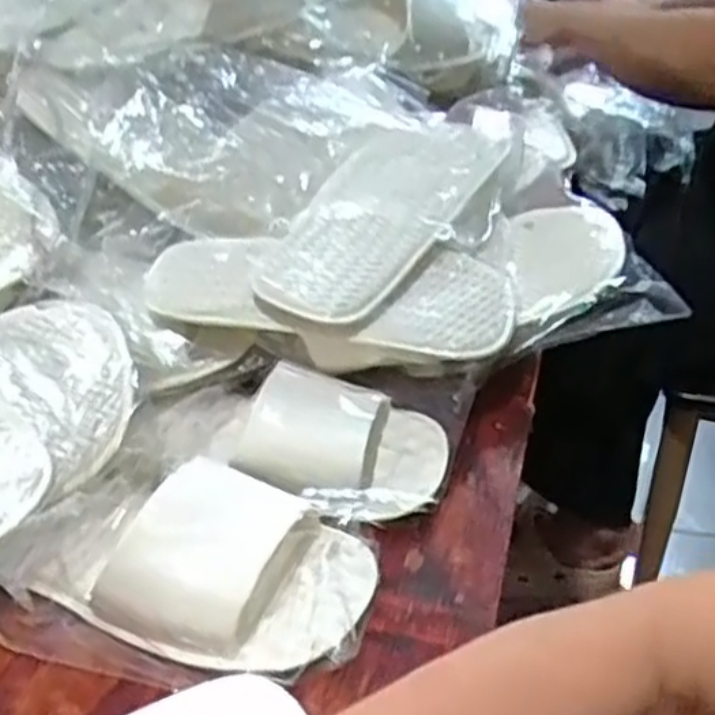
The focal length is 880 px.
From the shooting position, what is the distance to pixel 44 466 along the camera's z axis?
1.476 ft

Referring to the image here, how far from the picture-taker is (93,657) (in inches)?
16.47

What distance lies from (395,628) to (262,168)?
0.319 meters

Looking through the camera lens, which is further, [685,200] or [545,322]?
[685,200]

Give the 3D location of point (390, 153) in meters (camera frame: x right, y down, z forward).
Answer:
(0.023, -0.142, 0.614)

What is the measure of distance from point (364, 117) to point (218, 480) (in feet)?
0.983

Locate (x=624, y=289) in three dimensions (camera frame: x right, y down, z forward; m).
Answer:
(0.170, -0.043, 0.561)

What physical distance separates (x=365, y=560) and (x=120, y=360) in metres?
0.171

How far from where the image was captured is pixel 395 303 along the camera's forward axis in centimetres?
52.9

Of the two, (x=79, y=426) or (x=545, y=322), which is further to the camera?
(x=545, y=322)

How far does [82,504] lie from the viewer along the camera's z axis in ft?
1.470

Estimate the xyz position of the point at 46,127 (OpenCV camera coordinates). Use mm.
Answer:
(-211, -157, 604)

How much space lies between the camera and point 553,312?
56.5 centimetres

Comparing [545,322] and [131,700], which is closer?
[131,700]

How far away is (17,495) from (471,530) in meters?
0.236

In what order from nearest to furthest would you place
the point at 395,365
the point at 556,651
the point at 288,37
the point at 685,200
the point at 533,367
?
the point at 556,651 < the point at 395,365 < the point at 533,367 < the point at 288,37 < the point at 685,200

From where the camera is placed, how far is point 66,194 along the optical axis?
53.8cm

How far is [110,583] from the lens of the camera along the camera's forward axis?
0.421m

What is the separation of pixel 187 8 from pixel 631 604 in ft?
1.688

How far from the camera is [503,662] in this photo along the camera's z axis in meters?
0.320

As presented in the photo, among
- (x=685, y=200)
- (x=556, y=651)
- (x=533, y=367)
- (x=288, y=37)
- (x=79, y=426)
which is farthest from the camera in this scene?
(x=685, y=200)

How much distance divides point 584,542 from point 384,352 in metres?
0.819

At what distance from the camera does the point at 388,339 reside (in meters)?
0.515
